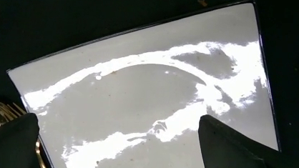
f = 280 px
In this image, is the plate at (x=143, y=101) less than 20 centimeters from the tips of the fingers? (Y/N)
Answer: Y
